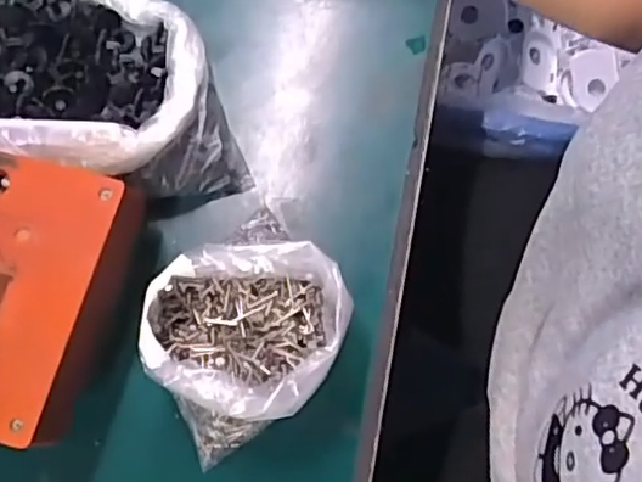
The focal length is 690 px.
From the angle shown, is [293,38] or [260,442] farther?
[293,38]

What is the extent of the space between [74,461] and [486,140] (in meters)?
0.438

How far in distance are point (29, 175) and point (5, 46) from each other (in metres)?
0.126

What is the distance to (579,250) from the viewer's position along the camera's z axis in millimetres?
354

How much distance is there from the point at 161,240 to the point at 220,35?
158 millimetres

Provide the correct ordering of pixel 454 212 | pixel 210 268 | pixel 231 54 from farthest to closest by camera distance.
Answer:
1. pixel 454 212
2. pixel 231 54
3. pixel 210 268

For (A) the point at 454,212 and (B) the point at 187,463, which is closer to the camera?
(B) the point at 187,463

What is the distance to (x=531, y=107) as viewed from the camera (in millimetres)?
658

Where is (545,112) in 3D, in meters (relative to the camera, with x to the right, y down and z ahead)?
(0.215, -0.123, 0.650)

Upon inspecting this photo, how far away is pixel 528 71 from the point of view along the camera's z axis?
32.82 inches

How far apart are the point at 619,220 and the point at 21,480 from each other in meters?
0.373

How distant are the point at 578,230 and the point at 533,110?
1.074ft

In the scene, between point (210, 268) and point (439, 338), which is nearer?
point (210, 268)

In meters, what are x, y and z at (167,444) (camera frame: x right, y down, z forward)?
(-0.094, 0.124, 0.432)

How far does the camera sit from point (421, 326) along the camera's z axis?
27.04 inches

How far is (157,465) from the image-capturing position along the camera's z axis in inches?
16.90

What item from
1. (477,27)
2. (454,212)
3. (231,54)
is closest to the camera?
(231,54)

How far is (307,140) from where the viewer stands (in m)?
0.471

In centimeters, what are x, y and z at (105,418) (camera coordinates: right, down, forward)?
(-13.5, 11.0, 43.8)

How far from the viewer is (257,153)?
0.470 meters

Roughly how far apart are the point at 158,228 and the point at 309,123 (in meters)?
0.125

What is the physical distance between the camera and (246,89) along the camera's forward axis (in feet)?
1.579

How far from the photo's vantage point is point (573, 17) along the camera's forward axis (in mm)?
473
